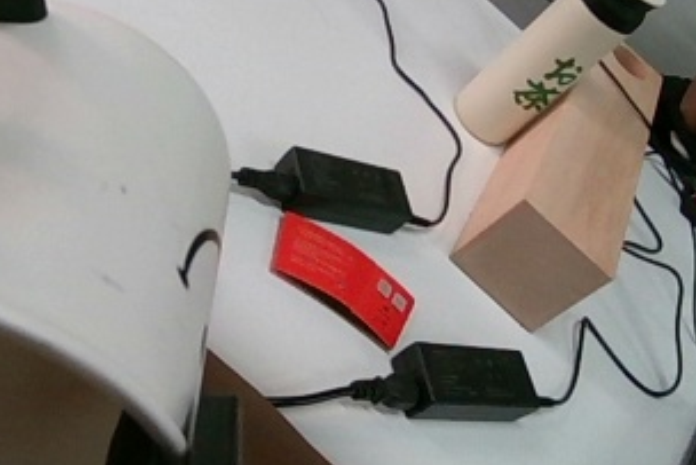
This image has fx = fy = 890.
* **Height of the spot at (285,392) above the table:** 0.00 m
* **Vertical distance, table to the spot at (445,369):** 0.03 m
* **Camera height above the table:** 0.44 m
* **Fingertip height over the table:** 0.30 m
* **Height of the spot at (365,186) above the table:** 0.03 m
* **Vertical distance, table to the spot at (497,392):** 0.03 m
